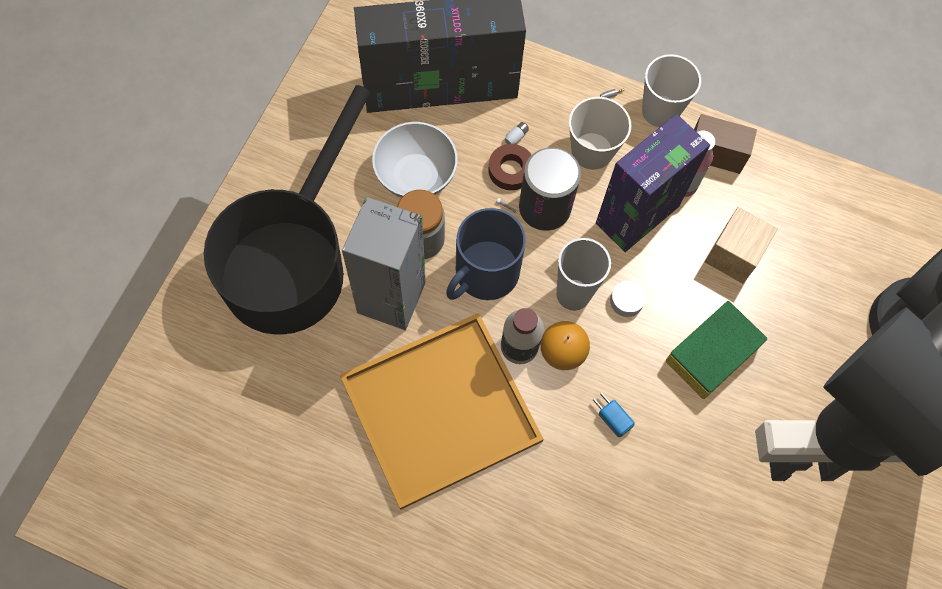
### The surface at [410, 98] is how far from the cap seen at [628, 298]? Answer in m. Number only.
0.4

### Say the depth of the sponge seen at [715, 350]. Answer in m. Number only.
1.3

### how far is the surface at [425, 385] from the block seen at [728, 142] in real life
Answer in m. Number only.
0.5

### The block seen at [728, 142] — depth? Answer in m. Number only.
1.4

